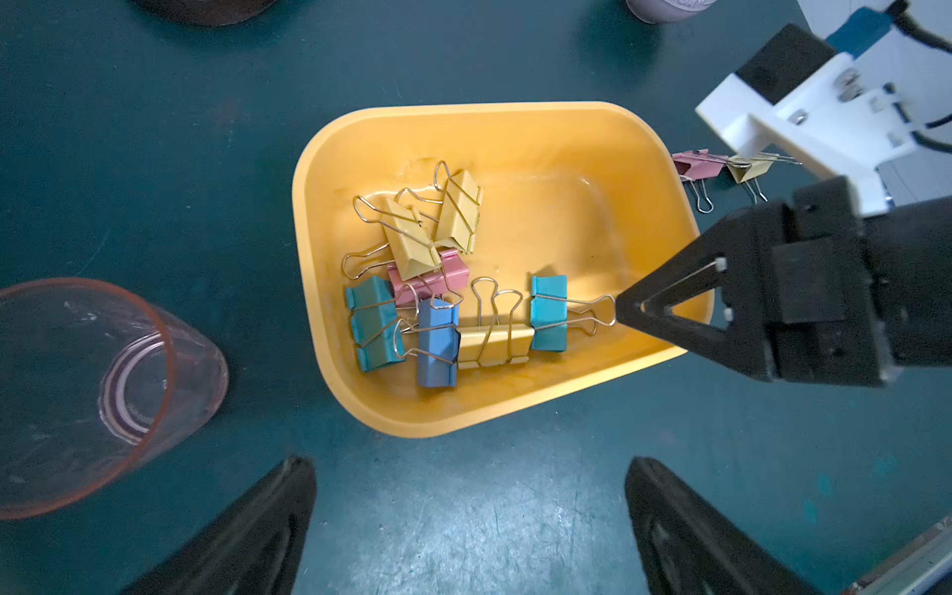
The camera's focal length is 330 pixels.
Operator: How long is the blue clip at pixel (372, 304) in actual size?
Robot: about 2.0 inches
Operator: What depth would a depth sensor at the camera report for the blue clip at pixel (372, 304)?
Robot: about 7.9 inches
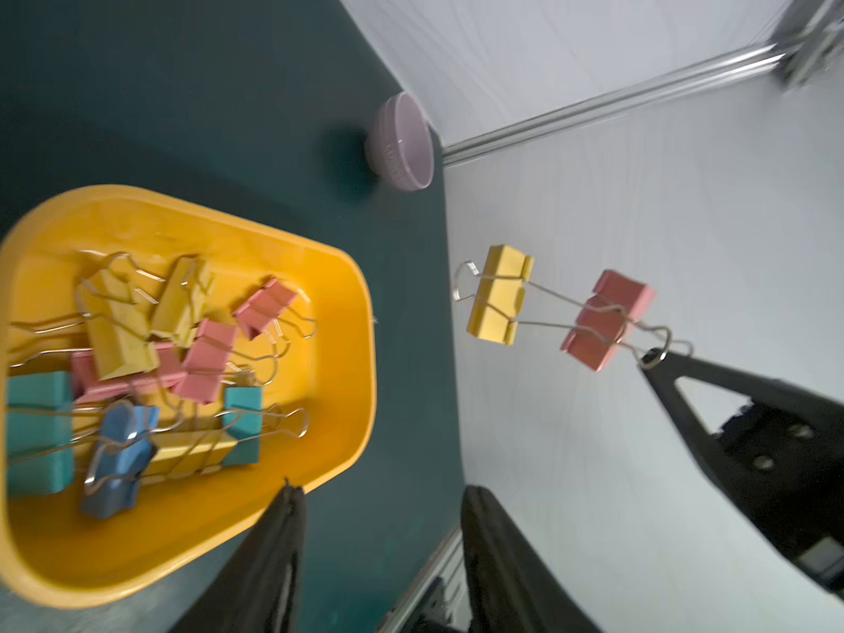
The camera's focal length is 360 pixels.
Operator: How long is the pale yellow clip at pixel (125, 354) in actual size?
Robot: about 2.1 inches
Operator: What depth would a depth sensor at the camera report for the pink clip at pixel (617, 291)?
Robot: about 7.5 inches
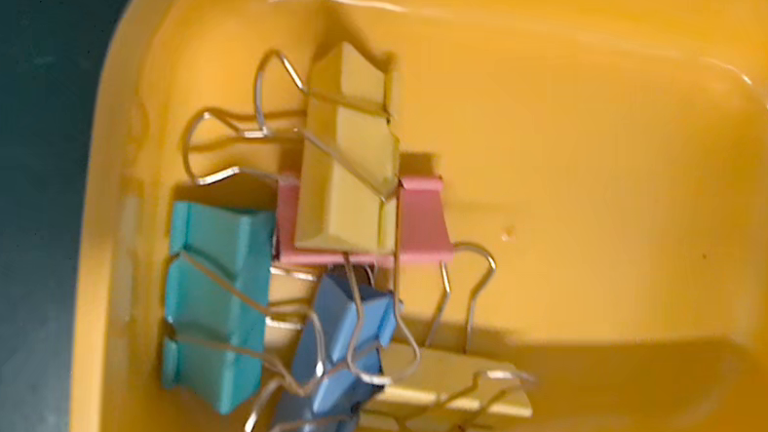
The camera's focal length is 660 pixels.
Operator: What depth would a depth sensor at the camera report for the blue clip at pixel (223, 237)?
Robot: about 7.0 inches
